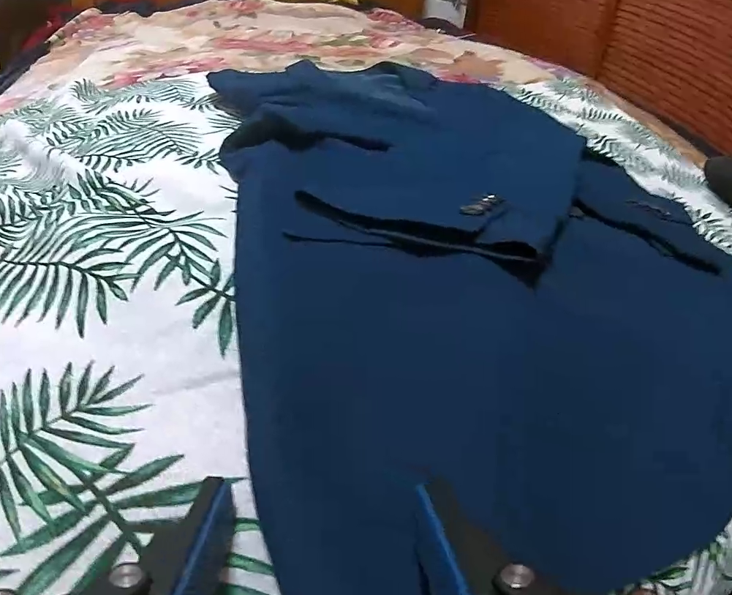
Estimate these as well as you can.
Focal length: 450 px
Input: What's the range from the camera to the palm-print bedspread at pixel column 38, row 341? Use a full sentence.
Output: The photo places the palm-print bedspread at pixel column 38, row 341 at a depth of 0.158 meters.
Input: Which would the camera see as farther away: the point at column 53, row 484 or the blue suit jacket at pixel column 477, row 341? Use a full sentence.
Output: Depth comparison of the point at column 53, row 484 and the blue suit jacket at pixel column 477, row 341: the farther is the blue suit jacket at pixel column 477, row 341.
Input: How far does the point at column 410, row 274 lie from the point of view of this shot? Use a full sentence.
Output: The point at column 410, row 274 lies at roughly 0.200 meters from the camera.
